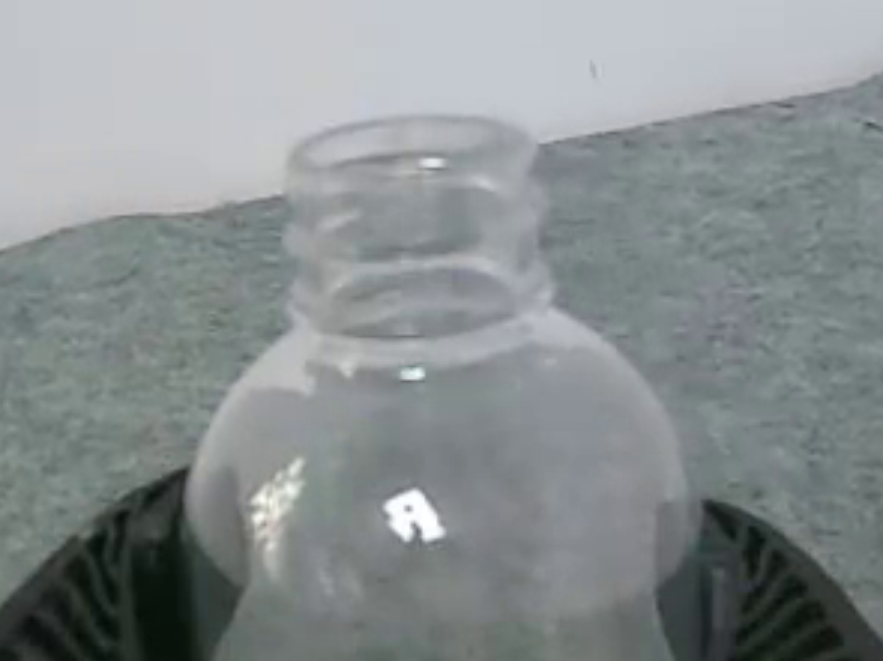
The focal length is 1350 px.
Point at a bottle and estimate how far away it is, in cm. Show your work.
Location: (438, 509)
Endpoints: (190, 536), (692, 536)
Apparent span = 692 - 190 = 502 px
Actual span ~ 4.3 cm
Distance = focal length * actual span / apparent span = 1350 * 4.3 / 502 = 11.6 cm
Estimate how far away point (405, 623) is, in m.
0.110
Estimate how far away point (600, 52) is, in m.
0.586
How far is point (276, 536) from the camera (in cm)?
11.2
